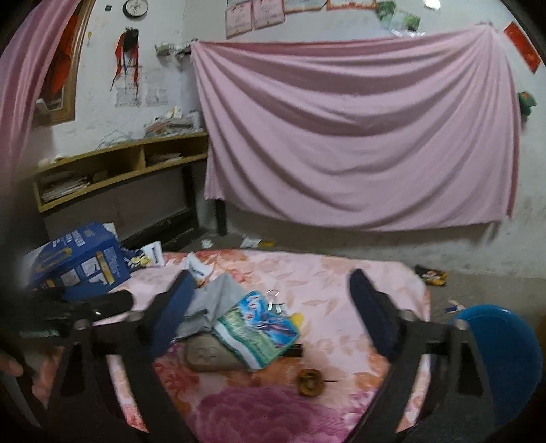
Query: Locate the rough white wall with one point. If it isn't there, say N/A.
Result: (x=163, y=81)
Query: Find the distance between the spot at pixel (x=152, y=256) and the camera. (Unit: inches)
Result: Roughly 12.3 inches.
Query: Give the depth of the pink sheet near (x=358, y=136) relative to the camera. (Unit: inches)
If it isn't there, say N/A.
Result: About 33.8 inches from the camera.
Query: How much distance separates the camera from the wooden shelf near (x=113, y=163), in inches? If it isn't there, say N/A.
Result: Approximately 32.8 inches.
